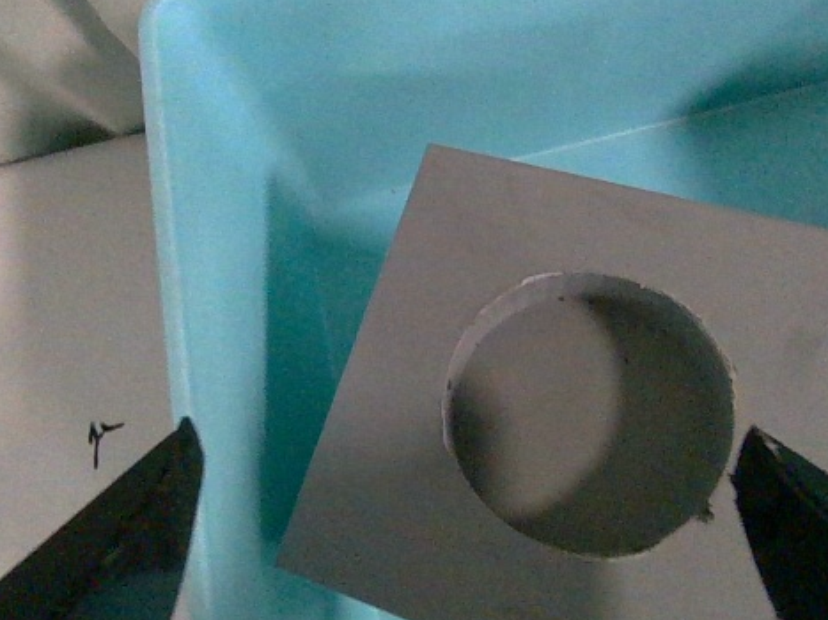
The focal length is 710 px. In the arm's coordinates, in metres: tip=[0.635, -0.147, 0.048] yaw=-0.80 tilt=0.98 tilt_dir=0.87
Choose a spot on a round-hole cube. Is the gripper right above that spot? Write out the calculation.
Round-hole cube: at (585, 438)
Spot straight below the gripper: (457, 473)
Error right in the image ≈ 0.023 m
Error up in the image ≈ 0.007 m
Image right, in the arm's axes = (cos(yaw), sin(yaw)) = (cos(-0.80), sin(-0.80)) = (0.697, -0.717)
Image up, in the arm's axes = (-sin(yaw), cos(yaw)) = (0.717, 0.697)
Move = error right · image right + error up · image up = 0.023 · (0.697, -0.717) + 0.007 · (0.717, 0.697) = (0.021, -0.012) m
Target = tip + move = (0.635, -0.147) + (0.021, -0.012) = (0.656, -0.159) m
Length of the move = √(0.021² + (-0.012)²) = 0.024 m
Lined up (within 0.02 m)? 0.024 ≥ 0.02, so no
